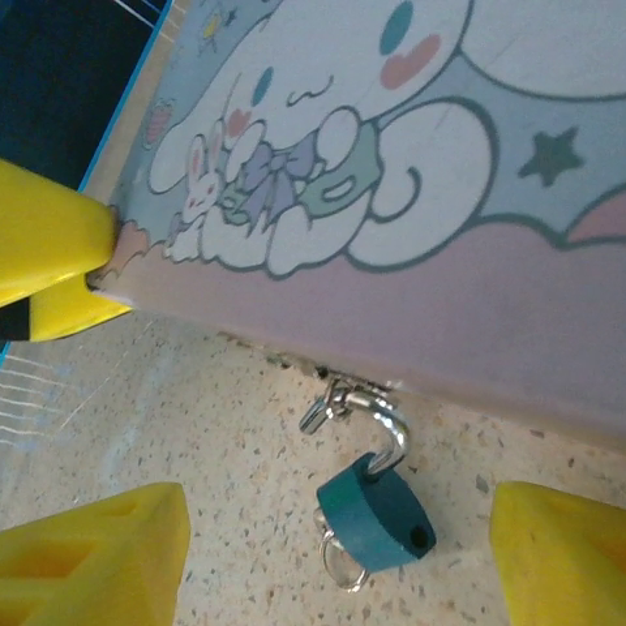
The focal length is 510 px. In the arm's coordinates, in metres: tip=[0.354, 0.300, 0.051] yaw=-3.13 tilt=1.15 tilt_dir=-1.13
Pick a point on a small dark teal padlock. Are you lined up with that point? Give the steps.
Small dark teal padlock: pixel (371, 518)
Going straight down, the gripper lands at: (457, 529)
Offset right in the picture ≈ -0.009 m
Offset up in the picture ≈ 0.001 m
Picture right, in the arm's axes = (cos(yaw), sin(yaw)) = (cos(-3.13), sin(-3.13)) = (-1.000, -0.012)
Picture up, in the arm's axes = (-sin(yaw), cos(yaw)) = (0.012, -1.000)
Move = offset right × picture right + offset up × picture up = -0.009 × (-1.000, -0.012) + 0.001 × (0.012, -1.000) = (0.009, -0.001) m
New position = tip + move = (0.354, 0.300) + (0.009, -0.001) = (0.363, 0.299) m
Distance to move = √(0.009² + (-0.001)²) = 0.009 m
Lined up (within 0.02 m)? 0.009 < 0.02, so yes
